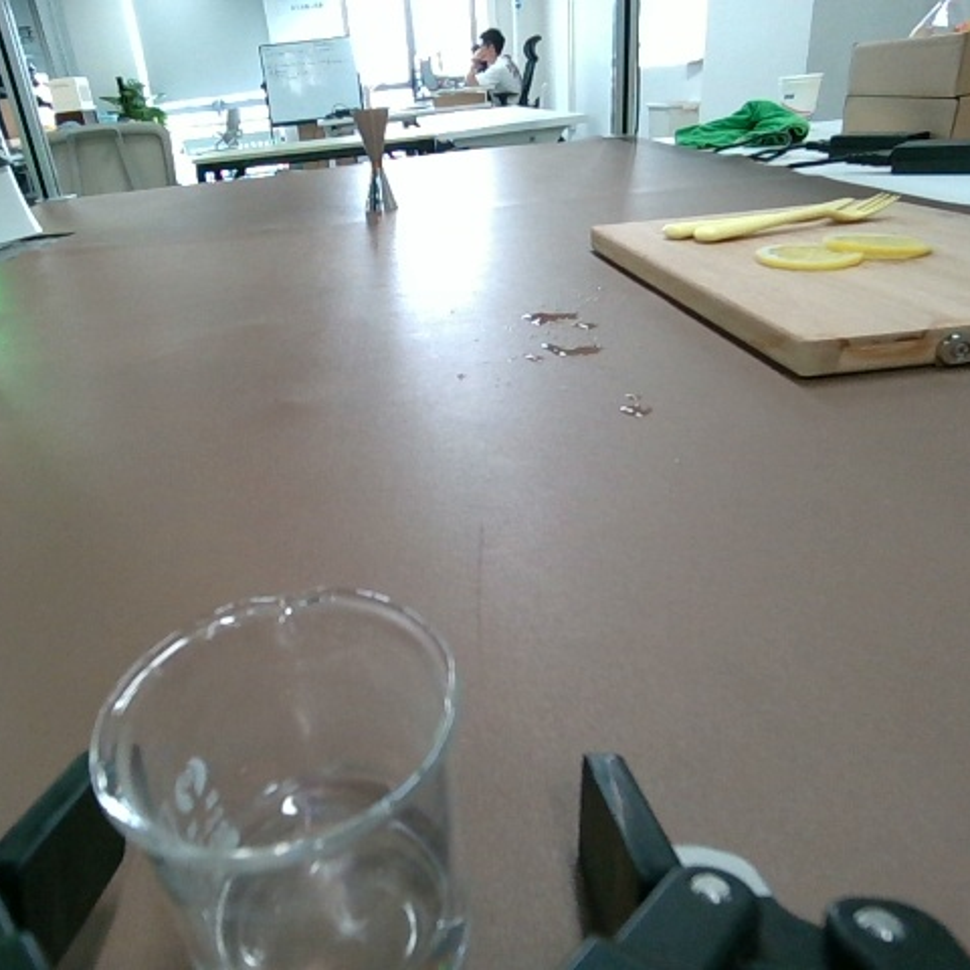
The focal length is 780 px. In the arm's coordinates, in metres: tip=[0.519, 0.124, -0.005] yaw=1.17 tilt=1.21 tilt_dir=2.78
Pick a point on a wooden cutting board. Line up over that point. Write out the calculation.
Wooden cutting board: at (880, 314)
Going straight down, the gripper lands at: (360, 772)
Gap right in the picture: about 0.230 m
Gap up in the picture: about 0.230 m
Picture right, in the arm's axes = (cos(yaw), sin(yaw)) = (cos(1.17), sin(1.17)) = (0.390, 0.921)
Picture up, in the arm's axes = (-sin(yaw), cos(yaw)) = (-0.921, 0.390)
Move = gap right * picture right + gap up * picture up = 0.230 * (0.390, 0.921) + 0.230 * (-0.921, 0.390) = (-0.122, 0.302) m
New position = tip + move = (0.519, 0.124) + (-0.122, 0.302) = (0.397, 0.426) m
Distance to move = sqrt((-0.122)^2 + 0.302^2) = 0.326 m
Already lined up (within 0.02 m)? 0.326 >= 0.02, so no
